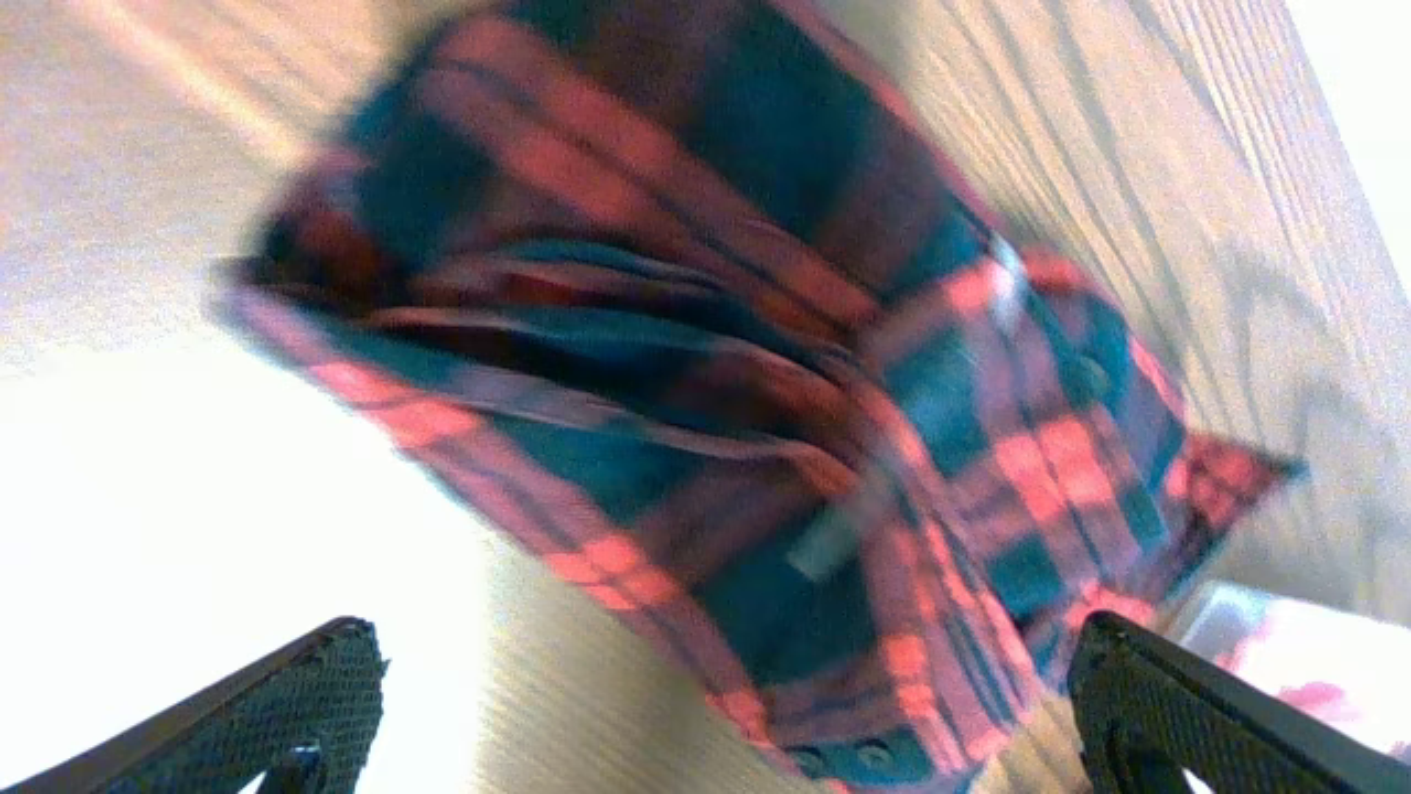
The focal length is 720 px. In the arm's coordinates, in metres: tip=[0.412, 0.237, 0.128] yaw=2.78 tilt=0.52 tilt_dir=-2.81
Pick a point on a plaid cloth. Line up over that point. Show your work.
Plaid cloth: at (633, 265)
Where the gripper would land: (545, 473)
Offset right in the image ≈ 0.022 m
Offset up in the image ≈ 0.055 m
Image right, in the arm's axes = (cos(yaw), sin(yaw)) = (cos(2.78), sin(2.78)) = (-0.935, 0.354)
Image up, in the arm's axes = (-sin(yaw), cos(yaw)) = (-0.354, -0.935)
Move = offset right × image right + offset up × image up = 0.022 × (-0.935, 0.354) + 0.055 × (-0.354, -0.935) = (-0.040, -0.044) m
Target = tip + move = (0.412, 0.237) + (-0.040, -0.044) = (0.372, 0.193) m
Length of the move = √((-0.040)² + (-0.044)²) = 0.059 m
Already lined up (within 0.02 m)? 0.059 ≥ 0.02, so no
